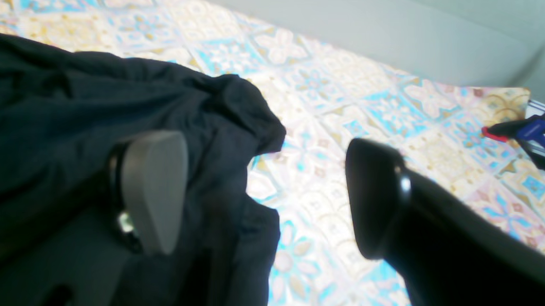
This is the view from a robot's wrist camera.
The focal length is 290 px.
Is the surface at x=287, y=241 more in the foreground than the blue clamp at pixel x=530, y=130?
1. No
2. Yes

2. Yes

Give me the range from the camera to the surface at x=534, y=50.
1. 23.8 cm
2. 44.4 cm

2. 44.4 cm

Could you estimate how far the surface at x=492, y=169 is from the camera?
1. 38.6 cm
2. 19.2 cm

1. 38.6 cm

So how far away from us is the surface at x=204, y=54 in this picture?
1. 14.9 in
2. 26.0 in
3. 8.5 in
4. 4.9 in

1. 14.9 in

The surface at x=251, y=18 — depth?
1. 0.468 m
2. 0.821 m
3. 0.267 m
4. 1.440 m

1. 0.468 m

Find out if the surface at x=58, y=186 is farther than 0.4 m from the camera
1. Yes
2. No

2. No

